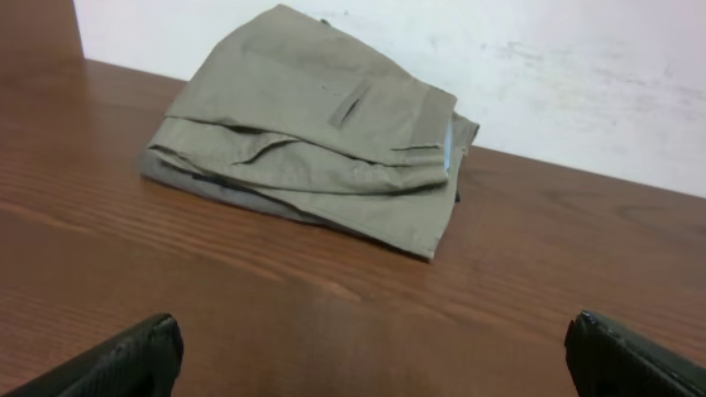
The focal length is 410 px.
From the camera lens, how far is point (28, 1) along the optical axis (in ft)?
1.79

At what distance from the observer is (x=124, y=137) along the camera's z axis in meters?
0.48

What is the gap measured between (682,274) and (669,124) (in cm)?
22.8

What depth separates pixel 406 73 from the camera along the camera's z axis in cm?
50.6

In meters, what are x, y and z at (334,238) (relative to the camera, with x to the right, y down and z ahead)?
(-0.016, 0.037, 0.383)

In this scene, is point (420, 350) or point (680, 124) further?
point (680, 124)

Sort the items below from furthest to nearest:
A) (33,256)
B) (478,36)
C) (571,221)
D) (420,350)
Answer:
(478,36) > (571,221) > (33,256) > (420,350)

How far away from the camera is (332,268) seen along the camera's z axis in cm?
34.9

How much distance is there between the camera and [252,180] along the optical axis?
37.0cm

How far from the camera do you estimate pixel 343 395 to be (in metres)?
0.26

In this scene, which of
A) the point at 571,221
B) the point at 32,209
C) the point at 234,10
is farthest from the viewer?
the point at 234,10

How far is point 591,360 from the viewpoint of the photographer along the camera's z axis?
0.275 feet

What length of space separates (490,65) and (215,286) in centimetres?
43.0

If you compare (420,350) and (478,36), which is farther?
(478,36)

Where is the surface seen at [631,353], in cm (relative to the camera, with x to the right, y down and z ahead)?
(5.1, 2.8, 7.2)

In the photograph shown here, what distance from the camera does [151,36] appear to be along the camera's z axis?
1.985 ft

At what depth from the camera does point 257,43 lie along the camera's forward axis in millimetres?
426

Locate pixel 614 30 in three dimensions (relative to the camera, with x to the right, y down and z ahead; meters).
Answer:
(0.322, -0.207, 0.479)

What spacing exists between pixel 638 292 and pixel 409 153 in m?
0.26

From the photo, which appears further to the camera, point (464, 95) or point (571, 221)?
point (464, 95)

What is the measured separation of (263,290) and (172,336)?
23.2 centimetres

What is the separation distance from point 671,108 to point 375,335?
1.666 feet

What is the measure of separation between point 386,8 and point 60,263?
441mm
